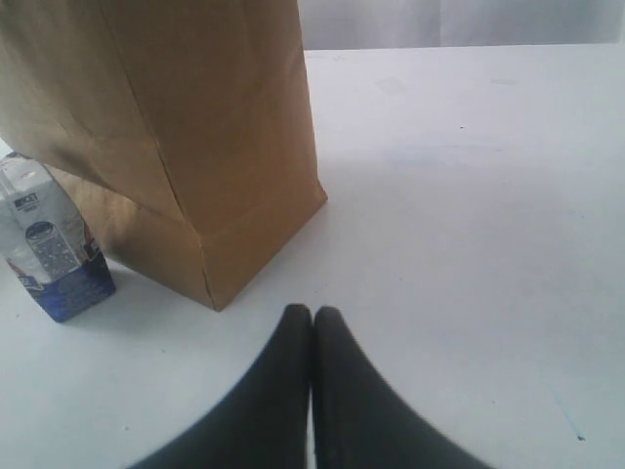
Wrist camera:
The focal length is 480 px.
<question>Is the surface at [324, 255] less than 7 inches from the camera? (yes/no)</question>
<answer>No.</answer>
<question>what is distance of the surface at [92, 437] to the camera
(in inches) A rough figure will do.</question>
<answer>11 inches.</answer>
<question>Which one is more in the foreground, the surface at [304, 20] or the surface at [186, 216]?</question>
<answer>The surface at [186, 216].</answer>
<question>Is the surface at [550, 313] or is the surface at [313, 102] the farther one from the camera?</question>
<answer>The surface at [313, 102].</answer>
